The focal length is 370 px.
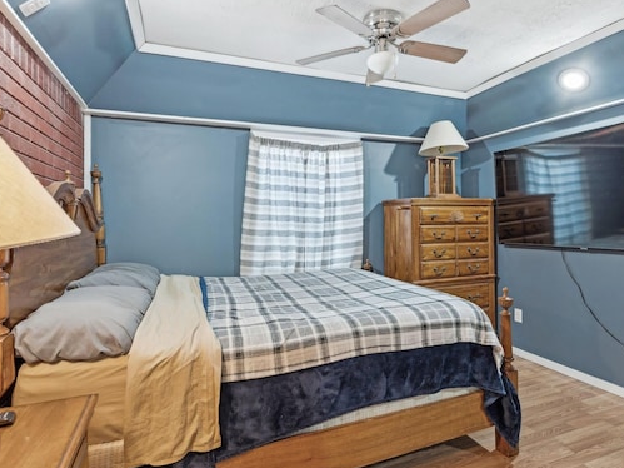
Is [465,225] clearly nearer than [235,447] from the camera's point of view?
No

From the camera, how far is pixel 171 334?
4.97 feet

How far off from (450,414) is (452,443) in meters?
0.39

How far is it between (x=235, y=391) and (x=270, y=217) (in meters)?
1.94

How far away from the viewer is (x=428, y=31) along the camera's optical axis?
2.66 meters

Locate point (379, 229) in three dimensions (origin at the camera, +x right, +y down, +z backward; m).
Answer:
(0.69, -0.05, -3.74)

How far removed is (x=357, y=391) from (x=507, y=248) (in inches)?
96.5

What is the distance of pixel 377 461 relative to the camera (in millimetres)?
1682

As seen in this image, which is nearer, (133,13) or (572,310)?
(133,13)

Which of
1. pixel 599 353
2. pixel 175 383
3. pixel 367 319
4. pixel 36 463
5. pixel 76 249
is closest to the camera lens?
pixel 36 463

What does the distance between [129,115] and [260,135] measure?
103 cm

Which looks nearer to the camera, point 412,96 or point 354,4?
point 354,4

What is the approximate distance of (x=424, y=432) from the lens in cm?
178

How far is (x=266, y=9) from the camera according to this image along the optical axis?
238cm

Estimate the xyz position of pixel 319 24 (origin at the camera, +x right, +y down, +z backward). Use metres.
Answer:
(0.05, -1.47, -2.55)

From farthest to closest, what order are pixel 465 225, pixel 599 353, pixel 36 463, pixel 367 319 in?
pixel 465 225, pixel 599 353, pixel 367 319, pixel 36 463

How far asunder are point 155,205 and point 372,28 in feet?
6.86

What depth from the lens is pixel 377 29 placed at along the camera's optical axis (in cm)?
222

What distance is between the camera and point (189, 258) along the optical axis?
315 cm

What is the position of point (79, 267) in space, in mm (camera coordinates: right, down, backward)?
(-1415, 199, -2299)

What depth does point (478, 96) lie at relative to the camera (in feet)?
12.3

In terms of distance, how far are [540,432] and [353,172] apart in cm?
240

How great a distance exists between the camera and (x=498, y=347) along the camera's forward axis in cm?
185
